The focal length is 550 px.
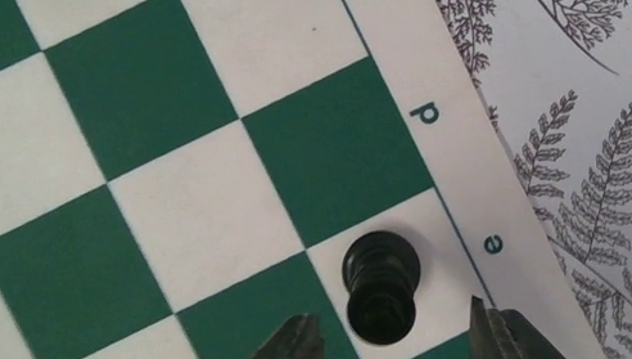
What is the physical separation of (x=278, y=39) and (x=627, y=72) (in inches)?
3.57

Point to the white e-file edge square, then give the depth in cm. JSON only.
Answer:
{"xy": [434, 233], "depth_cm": 13.9}

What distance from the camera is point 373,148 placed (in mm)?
140

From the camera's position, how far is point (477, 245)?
138 mm

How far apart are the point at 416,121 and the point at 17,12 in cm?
10.4

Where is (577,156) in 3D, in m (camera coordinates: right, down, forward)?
(0.068, -0.006, 0.135)

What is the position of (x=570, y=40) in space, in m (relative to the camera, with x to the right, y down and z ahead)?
(0.066, -0.036, 0.133)

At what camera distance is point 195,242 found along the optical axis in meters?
0.146

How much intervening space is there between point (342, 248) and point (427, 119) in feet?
0.129

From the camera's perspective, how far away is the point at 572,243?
0.448ft

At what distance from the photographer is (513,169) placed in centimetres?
13.7

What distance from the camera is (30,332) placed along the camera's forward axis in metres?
0.153

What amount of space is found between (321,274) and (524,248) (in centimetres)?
5.2

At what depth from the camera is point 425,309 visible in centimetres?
14.1

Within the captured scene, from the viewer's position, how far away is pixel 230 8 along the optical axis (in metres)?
0.141
